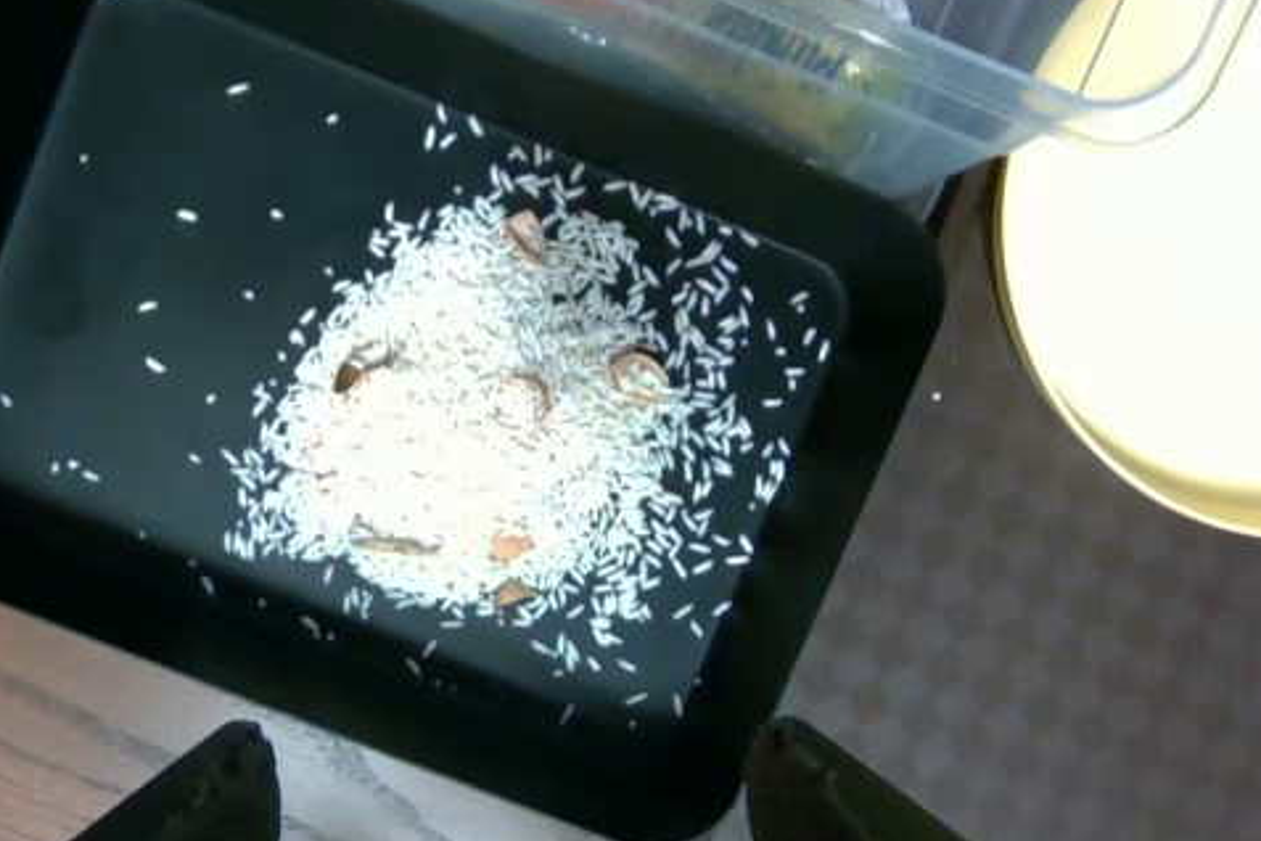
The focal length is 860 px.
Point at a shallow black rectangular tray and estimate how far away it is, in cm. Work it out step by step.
Pixel: (43, 157)
Opposite edges: (236, 690), (491, 43)
Size in the image = √((491 − 236)² + (690 − 43)²) = 695 px
Real size ≈ 18.9 cm
Distance from the camera = focal length × real size / size in the image = 860 × 18.9 / 695 = 23.4 cm
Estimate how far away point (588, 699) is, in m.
0.270
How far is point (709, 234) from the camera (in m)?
0.260
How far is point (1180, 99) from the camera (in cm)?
15.8
